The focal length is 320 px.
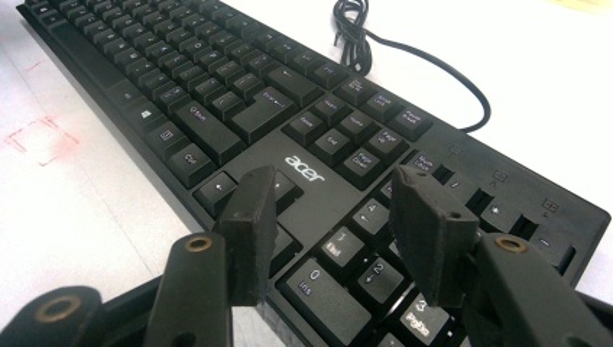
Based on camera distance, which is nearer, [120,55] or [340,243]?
[340,243]

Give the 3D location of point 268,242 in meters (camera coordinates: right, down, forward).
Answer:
(-0.010, 0.019, 0.084)

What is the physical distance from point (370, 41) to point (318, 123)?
0.130 metres

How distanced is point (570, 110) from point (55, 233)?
0.313 meters

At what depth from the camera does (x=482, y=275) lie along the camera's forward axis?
6.4cm

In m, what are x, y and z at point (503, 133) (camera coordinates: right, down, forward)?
(0.123, -0.024, 0.194)

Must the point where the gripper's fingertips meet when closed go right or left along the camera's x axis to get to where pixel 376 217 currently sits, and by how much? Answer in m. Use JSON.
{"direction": "right", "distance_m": 0.021}

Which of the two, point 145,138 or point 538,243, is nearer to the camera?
point 538,243

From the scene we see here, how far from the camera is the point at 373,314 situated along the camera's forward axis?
0.115 metres

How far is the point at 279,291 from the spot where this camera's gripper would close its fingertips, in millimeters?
44

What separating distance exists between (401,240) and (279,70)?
0.457 feet

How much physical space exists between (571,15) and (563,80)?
0.367 feet

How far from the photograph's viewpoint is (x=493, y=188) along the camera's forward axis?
0.141 m

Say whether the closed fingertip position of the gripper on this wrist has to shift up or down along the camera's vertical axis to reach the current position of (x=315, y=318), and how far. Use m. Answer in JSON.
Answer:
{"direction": "down", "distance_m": 0.045}

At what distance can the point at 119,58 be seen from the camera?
212mm

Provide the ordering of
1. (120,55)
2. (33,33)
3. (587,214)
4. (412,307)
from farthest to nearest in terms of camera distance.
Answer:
(33,33)
(120,55)
(587,214)
(412,307)

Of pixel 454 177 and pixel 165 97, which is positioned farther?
pixel 165 97

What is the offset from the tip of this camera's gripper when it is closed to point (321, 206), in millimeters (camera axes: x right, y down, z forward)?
(-2, 8, 29)

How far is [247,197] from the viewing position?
81mm

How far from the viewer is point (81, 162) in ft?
0.602

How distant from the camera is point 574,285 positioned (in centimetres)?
11.3

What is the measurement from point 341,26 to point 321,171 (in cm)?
16.0

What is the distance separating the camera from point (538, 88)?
220 millimetres

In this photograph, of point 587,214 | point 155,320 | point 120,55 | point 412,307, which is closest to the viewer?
point 155,320

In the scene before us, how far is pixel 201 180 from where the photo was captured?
0.502 ft

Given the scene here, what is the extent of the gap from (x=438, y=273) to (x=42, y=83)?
291mm

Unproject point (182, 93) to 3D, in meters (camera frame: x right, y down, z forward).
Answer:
(-0.073, -0.047, 0.186)
